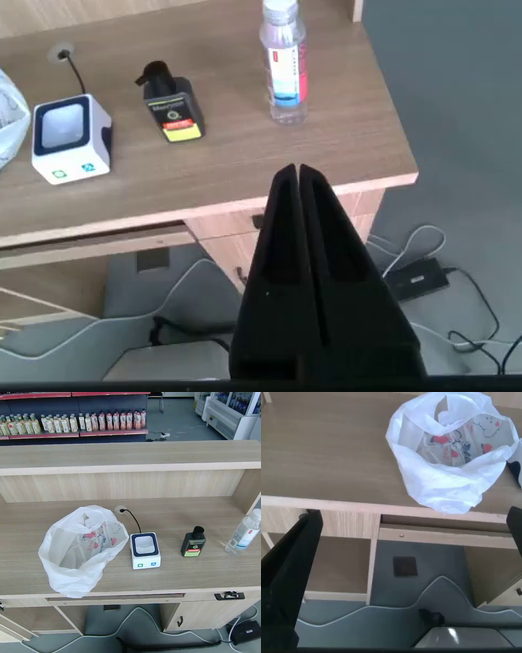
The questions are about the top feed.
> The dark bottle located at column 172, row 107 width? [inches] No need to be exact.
about 3 in
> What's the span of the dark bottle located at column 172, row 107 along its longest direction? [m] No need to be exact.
about 0.13 m
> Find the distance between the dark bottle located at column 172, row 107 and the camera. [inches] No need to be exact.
about 19 in
